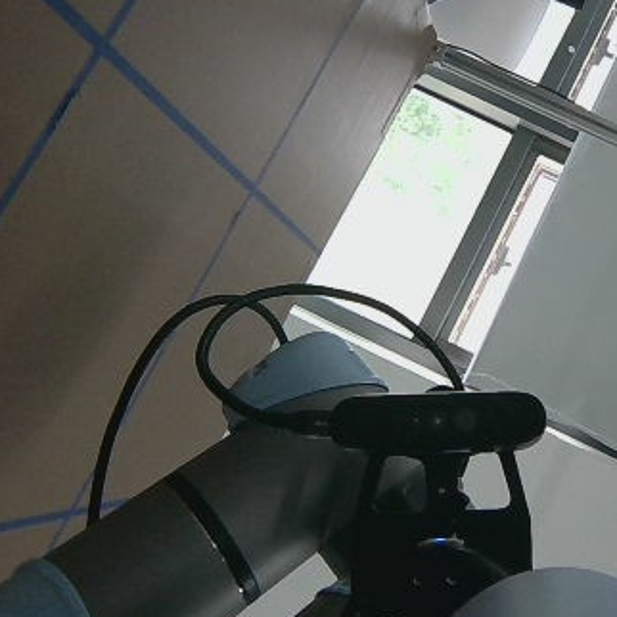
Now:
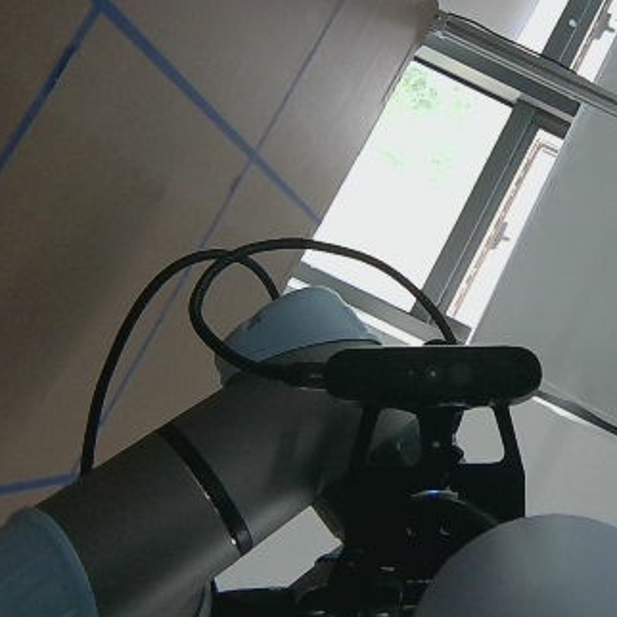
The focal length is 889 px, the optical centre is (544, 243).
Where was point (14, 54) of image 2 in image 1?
[14, 99]
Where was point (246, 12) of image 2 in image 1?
[245, 50]
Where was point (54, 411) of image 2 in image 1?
[54, 448]
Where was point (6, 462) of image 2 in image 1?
[6, 500]
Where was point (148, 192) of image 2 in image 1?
[148, 229]
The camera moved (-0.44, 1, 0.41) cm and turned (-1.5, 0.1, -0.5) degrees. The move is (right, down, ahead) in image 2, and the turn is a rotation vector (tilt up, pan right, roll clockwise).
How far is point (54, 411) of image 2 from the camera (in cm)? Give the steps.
In image 1: (54, 448)
Lens distortion: small
Without the rotation = (54, 448) rotated by (1.5, -0.1, 0.5) degrees = (53, 420)
Shift in y = 420 - 411 = 9 px, too small to triangulate
Depth by eye ≈ 85.2 cm
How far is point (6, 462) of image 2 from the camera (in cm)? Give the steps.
In image 1: (6, 500)
Lens distortion: small
Without the rotation = (6, 500) rotated by (1.5, -0.1, 0.5) degrees = (6, 471)
Shift in y = 471 - 462 = 9 px, too small to triangulate
Depth by eye ≈ 81.1 cm
